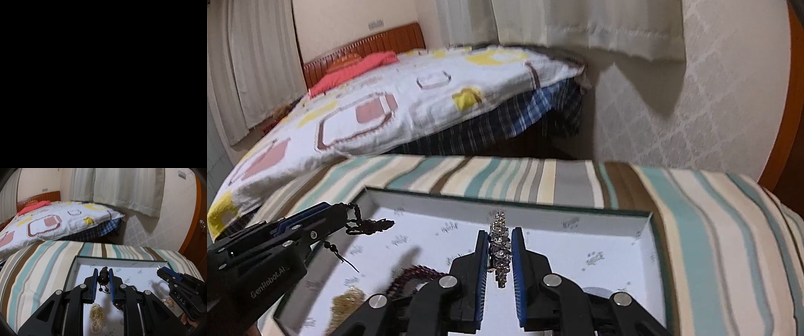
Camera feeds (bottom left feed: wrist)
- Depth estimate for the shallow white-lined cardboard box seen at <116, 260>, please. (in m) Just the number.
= 0.221
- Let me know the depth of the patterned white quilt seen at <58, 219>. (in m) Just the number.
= 0.471
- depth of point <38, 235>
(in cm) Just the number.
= 32.7
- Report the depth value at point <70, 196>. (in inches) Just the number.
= 46.5
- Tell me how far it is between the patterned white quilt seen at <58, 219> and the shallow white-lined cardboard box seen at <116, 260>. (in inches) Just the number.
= 19.8
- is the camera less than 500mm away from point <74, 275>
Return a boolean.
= True
